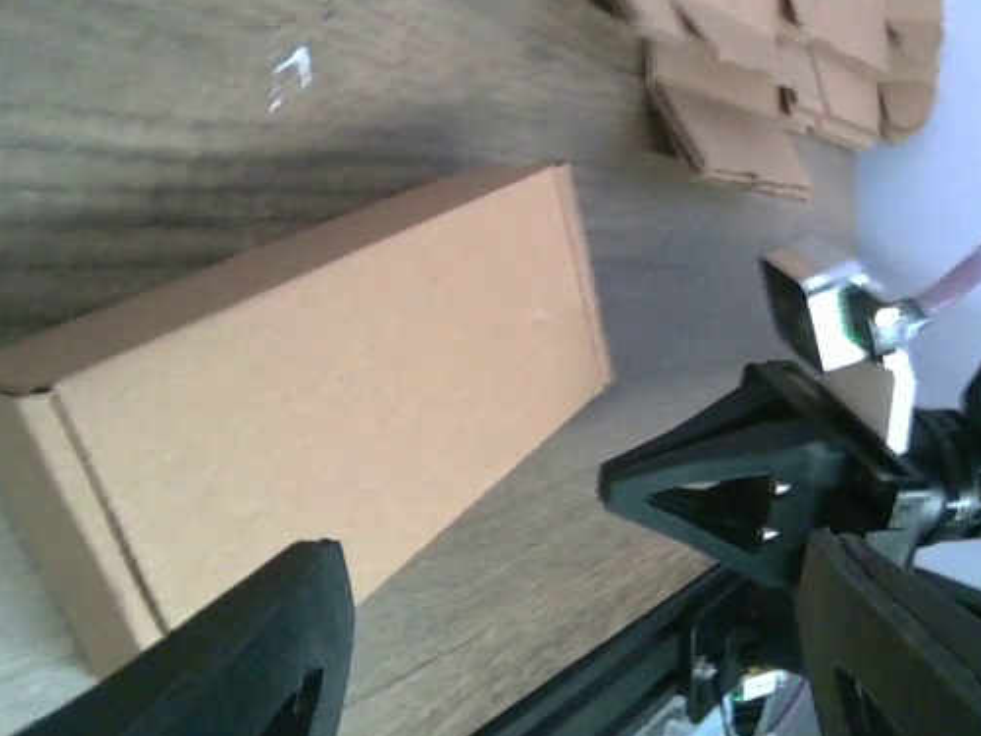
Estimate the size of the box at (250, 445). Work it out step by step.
Actual size ≈ 18.8 cm
Edge pixels: (22, 536), (597, 309)
Apparent size = √((597 - 22)² + (536 - 309)²) = 618 px
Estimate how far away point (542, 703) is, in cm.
35.7
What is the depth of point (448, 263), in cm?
23.2
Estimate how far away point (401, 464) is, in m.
0.218
